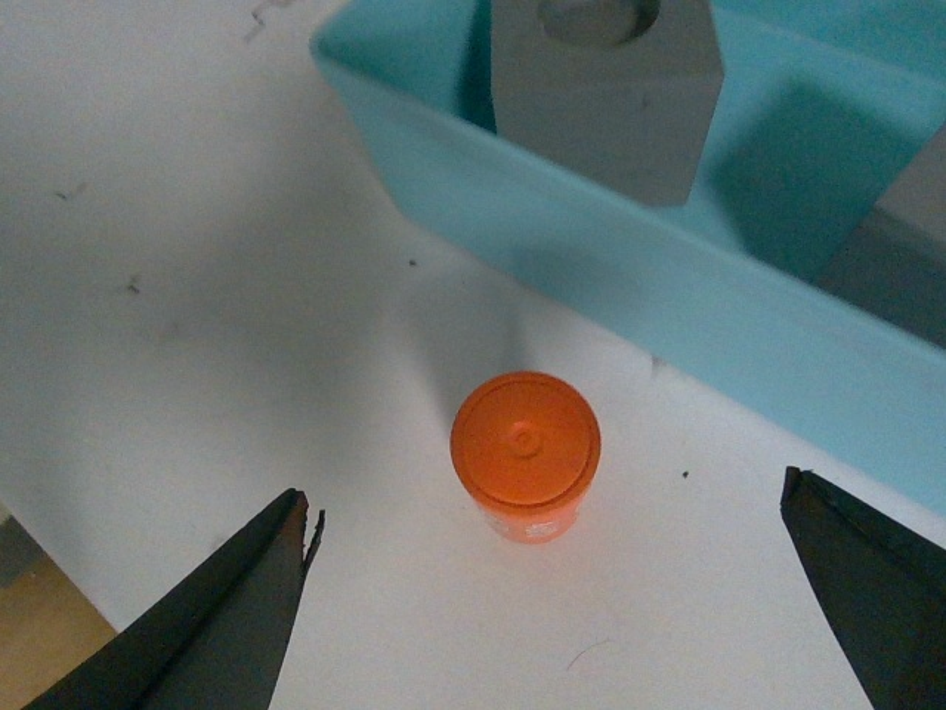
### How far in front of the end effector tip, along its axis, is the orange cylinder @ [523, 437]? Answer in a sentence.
The fingertips would come level with the orange cylinder @ [523, 437] after a forward move of 6.8 cm.

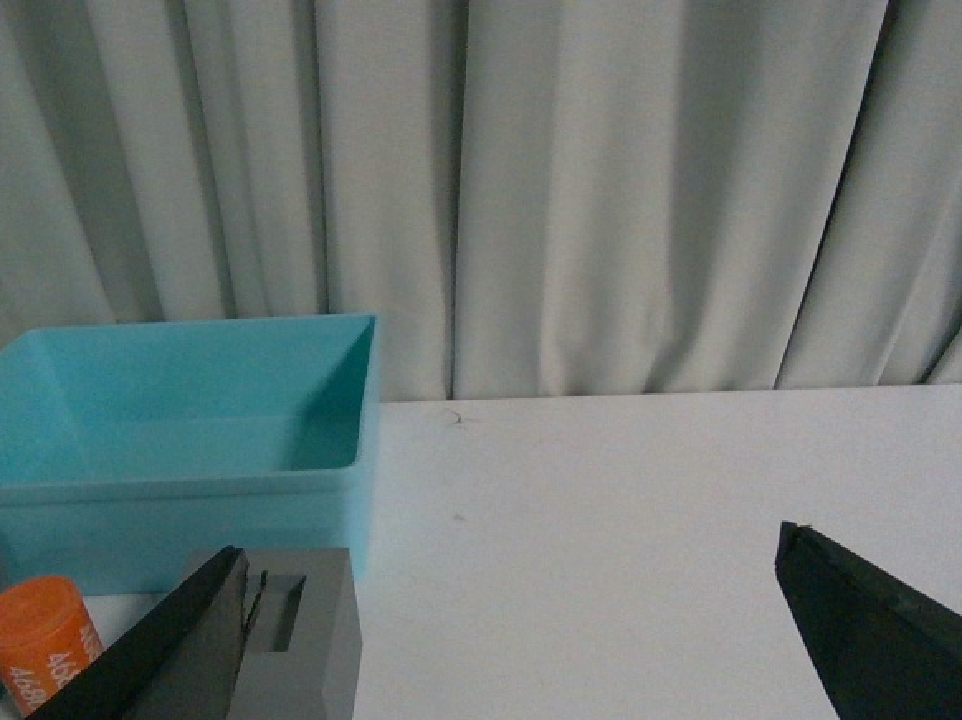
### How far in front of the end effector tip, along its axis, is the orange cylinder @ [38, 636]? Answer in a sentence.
The fingertips would come level with the orange cylinder @ [38, 636] after a forward move of 14.3 cm.

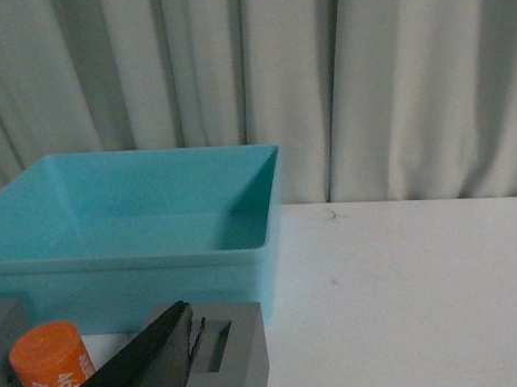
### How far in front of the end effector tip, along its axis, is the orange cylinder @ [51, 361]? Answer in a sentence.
The fingertips would come level with the orange cylinder @ [51, 361] after a forward move of 14.3 cm.

